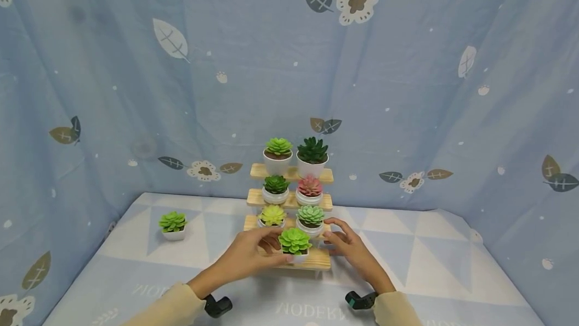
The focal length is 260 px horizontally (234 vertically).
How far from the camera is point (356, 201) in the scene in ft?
2.710

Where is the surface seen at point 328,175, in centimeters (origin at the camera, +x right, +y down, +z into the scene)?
(9.4, 3.3, 63.6)

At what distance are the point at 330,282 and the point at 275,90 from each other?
1.632 feet

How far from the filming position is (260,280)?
573mm

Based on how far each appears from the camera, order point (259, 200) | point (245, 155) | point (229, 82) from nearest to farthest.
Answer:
point (229, 82) < point (259, 200) < point (245, 155)

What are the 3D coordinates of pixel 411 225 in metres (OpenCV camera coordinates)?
(0.361, 0.206, 0.775)

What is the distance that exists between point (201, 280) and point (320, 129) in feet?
1.465

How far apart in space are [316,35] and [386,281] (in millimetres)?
550

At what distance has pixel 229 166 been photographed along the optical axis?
712mm

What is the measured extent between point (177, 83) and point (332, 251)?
56.5 cm

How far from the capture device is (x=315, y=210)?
0.556 metres

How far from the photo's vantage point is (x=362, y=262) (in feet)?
1.751

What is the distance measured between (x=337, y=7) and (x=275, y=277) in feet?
2.054

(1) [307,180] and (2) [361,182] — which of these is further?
(2) [361,182]

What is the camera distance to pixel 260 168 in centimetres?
63.0

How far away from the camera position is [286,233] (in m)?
0.490

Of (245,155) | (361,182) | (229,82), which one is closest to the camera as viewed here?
(229,82)

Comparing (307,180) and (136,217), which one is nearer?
(307,180)

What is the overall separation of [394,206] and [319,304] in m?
0.448

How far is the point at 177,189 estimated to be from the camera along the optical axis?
0.788 meters

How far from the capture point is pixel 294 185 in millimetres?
627

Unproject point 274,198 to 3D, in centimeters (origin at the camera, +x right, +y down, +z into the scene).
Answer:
(-3.3, 8.5, 56.1)

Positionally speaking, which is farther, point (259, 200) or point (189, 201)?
point (189, 201)
